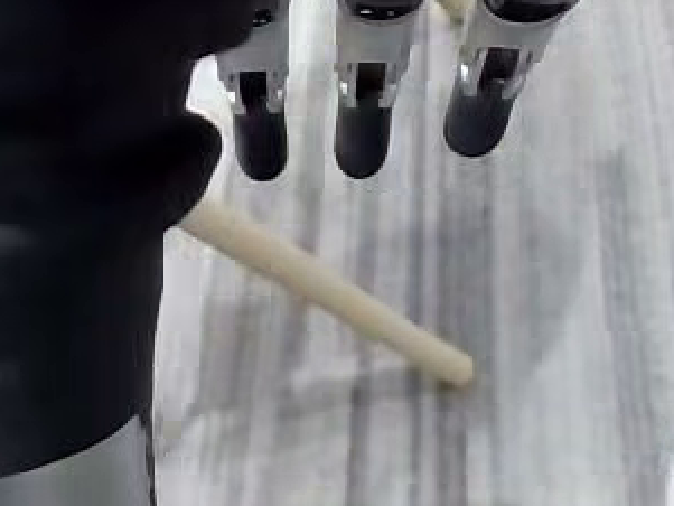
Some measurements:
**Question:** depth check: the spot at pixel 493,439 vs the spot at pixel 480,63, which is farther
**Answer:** The spot at pixel 493,439

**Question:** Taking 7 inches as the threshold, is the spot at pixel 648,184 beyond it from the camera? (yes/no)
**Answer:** Yes

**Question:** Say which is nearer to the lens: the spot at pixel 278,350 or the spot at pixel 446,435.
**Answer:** The spot at pixel 446,435

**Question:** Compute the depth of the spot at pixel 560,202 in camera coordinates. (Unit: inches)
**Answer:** 18.7 inches

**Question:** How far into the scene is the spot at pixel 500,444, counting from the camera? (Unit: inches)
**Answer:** 16.8 inches

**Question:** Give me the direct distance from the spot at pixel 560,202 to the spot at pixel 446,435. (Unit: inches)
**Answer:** 6.9 inches

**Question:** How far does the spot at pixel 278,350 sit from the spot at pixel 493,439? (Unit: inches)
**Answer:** 9.4 inches

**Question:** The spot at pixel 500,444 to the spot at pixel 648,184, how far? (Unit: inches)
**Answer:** 7.2 inches

